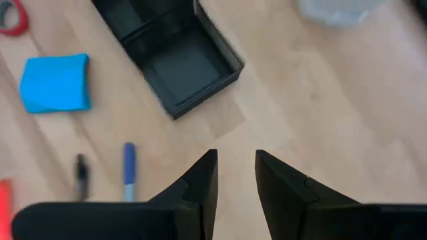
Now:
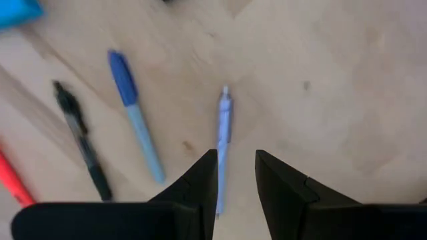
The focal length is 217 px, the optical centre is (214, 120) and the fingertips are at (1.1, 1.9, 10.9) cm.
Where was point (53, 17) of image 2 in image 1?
[95, 112]
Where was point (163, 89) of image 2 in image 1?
[156, 177]
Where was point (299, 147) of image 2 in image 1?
out of view
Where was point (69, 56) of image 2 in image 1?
[96, 140]
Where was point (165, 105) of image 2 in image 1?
[154, 189]
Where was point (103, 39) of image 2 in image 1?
[123, 134]
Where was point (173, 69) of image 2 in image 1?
[167, 164]
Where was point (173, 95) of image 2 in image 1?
[162, 183]
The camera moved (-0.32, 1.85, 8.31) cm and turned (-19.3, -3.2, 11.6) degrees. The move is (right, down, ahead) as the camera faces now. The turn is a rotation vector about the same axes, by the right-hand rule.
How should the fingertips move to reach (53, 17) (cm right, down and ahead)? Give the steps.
In image 1: (95, 112)
Lens distortion: small
Corrected for the turn = (95, 112) rotated by (19.3, 3.2, -11.6) degrees = (98, 61)
Shift in x = 98 - 53 = 45 px
Pixels from centre = 98 - 214 = -116 px
Depth = (focal length * move right - pixels from centre * move ahead) / shift = (217 * (-0.32) - (-116) * 8.31) / 45 = (-69.44 - (-963.96)) / 45 = 894.52 / 45 = 19.9 cm
Right of the camera: about -15.0 cm
Down from the camera: about -9.6 cm
Offset = (right, down, depth) - fingertips = (-15.0, -9.6, 19.9) - (1.1, 1.9, 10.9) = (-16.1, -11.5, 9.0) cm
Between the fingers? no
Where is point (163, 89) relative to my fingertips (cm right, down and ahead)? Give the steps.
In image 1: (156, 177)
Lens distortion: small
Corrected for the turn = (156, 177) rotated by (19.3, 3.2, -11.6) degrees = (175, 112)
Shift in y = 112 - 89 = 23 px
Pixels from centre = 112 - 120 = -8 px
Depth = (focal length * move down - pixels from centre * move ahead) / shift = (217 * 1.85 - (-8) * 8.31) / 23 = (401.45 - (-66.48)) / 23 = 467.93 / 23 = 20.3 cm
Right of the camera = (x - centre x) * depth / focal length = (163 - 214) * 20.3 / 217 = -4.8 cm
Down from the camera = (y - centre y) * depth / focal length = (89 - 120) * 20.3 / 217 = -2.9 cm
Offset = (right, down, depth) - fingertips = (-4.8, -2.9, 20.3) - (1.1, 1.9, 10.9) = (-5.9, -4.8, 9.4) cm
Between the fingers? no
